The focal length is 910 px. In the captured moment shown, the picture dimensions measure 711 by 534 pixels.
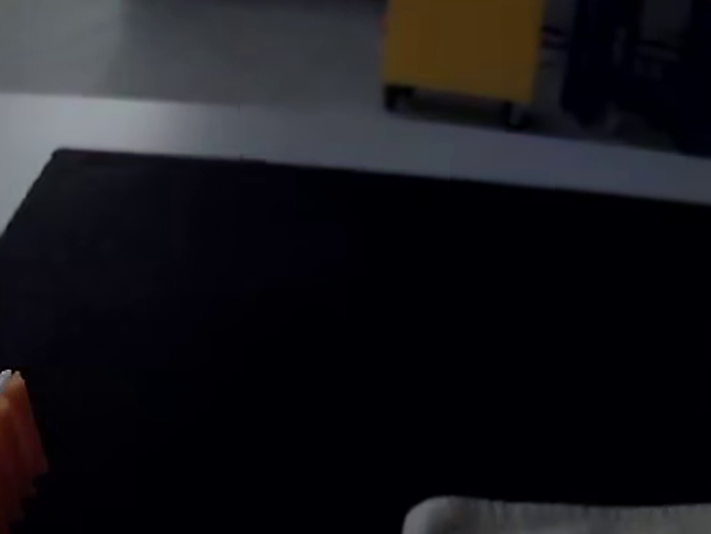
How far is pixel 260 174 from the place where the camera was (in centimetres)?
86.9

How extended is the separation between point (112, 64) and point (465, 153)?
3.783m

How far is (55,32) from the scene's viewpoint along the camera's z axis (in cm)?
508.4

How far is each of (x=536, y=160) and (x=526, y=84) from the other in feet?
10.031

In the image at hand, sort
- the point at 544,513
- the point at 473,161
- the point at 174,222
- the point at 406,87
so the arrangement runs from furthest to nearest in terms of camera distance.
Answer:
the point at 406,87 → the point at 473,161 → the point at 174,222 → the point at 544,513

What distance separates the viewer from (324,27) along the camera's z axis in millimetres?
5933

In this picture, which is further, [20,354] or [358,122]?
[358,122]

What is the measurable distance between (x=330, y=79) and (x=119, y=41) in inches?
52.77

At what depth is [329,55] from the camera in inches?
203.27

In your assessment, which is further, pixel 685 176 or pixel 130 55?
pixel 130 55

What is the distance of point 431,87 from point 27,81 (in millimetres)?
1947

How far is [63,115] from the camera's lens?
1.046 m

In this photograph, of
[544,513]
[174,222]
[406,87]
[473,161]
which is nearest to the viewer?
[544,513]

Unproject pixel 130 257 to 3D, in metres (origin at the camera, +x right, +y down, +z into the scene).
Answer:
(-0.171, -0.007, 0.673)

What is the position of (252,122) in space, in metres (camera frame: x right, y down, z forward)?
(-0.127, -0.175, 1.090)

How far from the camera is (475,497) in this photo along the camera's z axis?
18.22 inches

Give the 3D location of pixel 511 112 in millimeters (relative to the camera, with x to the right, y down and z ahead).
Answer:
(732, -726, 4182)

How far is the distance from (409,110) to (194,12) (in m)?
2.408

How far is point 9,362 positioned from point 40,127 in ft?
1.789

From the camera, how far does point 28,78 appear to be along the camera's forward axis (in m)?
4.115

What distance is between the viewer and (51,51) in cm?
462.8

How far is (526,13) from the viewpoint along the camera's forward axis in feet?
12.658

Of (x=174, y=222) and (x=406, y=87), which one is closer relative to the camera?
(x=174, y=222)
